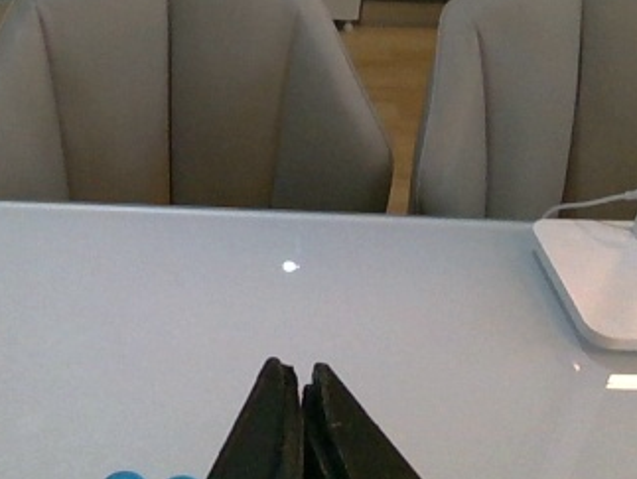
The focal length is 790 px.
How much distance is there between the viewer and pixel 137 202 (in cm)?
89.9

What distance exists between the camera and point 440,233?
78.2 cm

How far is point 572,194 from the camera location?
0.960 meters

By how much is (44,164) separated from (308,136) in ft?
0.955

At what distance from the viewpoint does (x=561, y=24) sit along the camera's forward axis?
0.911 m

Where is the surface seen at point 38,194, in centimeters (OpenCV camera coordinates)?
(-30.8, -5.0, 83.7)

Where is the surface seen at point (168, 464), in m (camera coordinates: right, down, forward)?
(-0.099, 0.148, 0.514)

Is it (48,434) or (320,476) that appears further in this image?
(48,434)

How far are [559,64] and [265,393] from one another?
2.932ft

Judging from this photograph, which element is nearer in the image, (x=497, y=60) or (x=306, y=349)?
(x=306, y=349)

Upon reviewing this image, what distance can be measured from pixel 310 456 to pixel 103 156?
82.9 cm

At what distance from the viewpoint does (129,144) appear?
871 mm

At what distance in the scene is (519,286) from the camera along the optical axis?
0.724m

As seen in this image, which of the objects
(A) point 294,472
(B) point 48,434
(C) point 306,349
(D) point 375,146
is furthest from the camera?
(D) point 375,146

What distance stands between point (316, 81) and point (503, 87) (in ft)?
0.702

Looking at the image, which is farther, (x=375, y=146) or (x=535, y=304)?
(x=375, y=146)

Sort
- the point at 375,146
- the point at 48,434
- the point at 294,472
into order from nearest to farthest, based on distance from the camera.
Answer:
1. the point at 294,472
2. the point at 48,434
3. the point at 375,146

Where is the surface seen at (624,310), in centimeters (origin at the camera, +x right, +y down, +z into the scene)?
(25.1, 5.8, 68.4)

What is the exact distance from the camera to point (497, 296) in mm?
707

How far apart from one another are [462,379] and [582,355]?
0.107 m

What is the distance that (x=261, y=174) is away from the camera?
0.883 metres

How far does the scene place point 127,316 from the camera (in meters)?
0.640

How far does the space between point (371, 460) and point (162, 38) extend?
0.827 m
